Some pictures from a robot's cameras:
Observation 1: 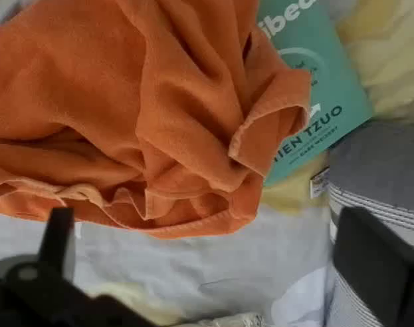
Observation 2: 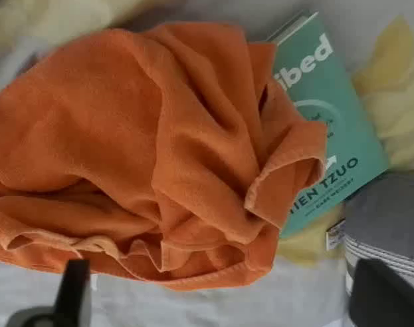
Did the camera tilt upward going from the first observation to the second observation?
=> yes
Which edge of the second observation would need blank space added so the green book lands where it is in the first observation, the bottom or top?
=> bottom
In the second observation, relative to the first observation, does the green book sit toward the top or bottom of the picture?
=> bottom
